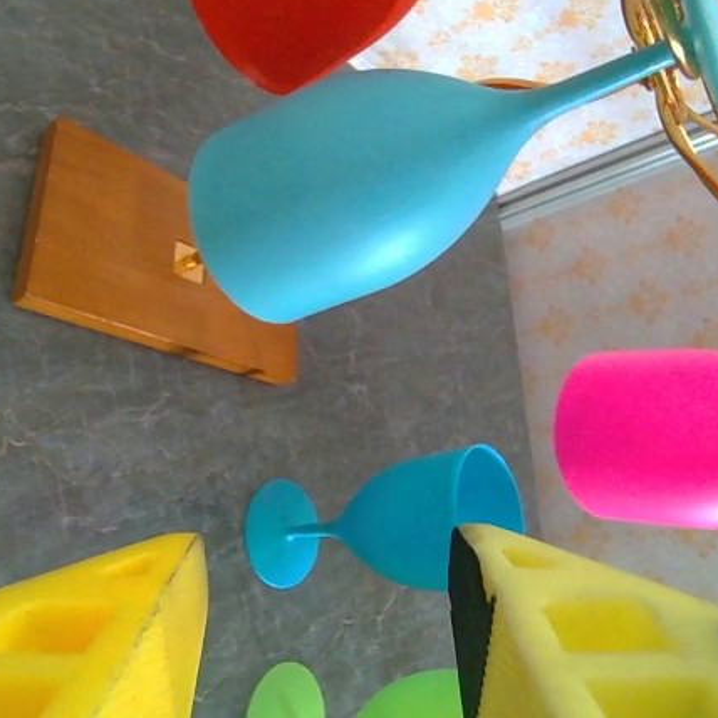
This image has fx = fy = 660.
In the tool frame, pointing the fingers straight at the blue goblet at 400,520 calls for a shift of 1.5 inches right and 7.6 inches down.
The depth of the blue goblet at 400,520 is 14.7 inches.
